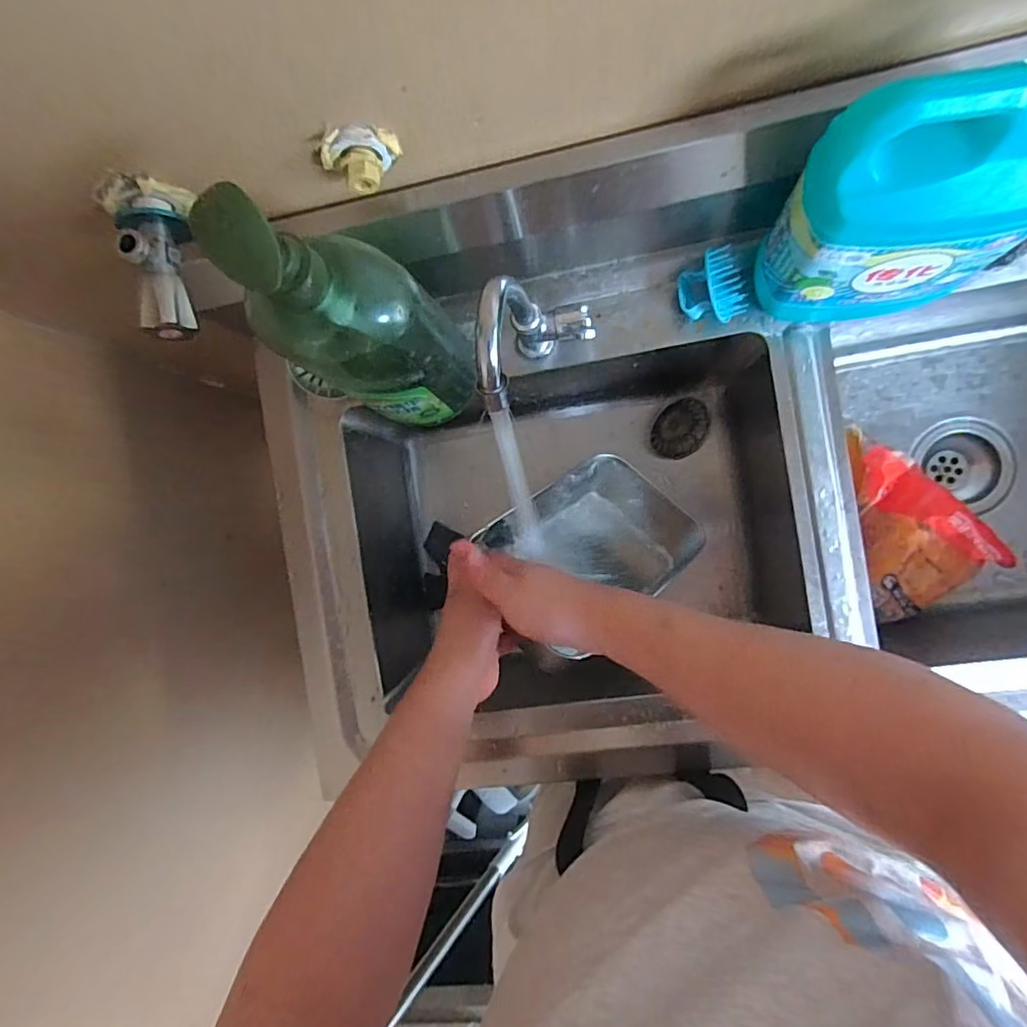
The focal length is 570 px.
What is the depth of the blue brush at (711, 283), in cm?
47.8
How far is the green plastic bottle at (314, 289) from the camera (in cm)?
38.2
